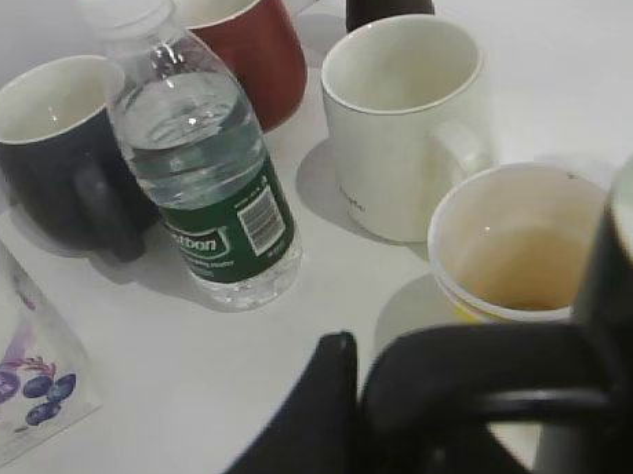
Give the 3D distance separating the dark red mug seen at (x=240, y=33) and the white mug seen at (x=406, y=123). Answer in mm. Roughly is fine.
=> 151
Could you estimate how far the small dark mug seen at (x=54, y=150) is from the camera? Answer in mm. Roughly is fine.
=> 347
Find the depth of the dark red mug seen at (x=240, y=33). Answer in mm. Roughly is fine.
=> 401
